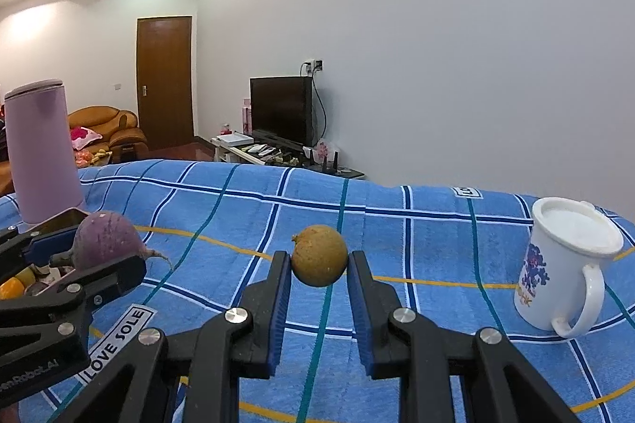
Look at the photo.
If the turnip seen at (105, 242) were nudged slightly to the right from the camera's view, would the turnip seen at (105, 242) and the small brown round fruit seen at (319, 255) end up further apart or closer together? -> Closer together
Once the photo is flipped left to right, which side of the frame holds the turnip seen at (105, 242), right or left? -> Right
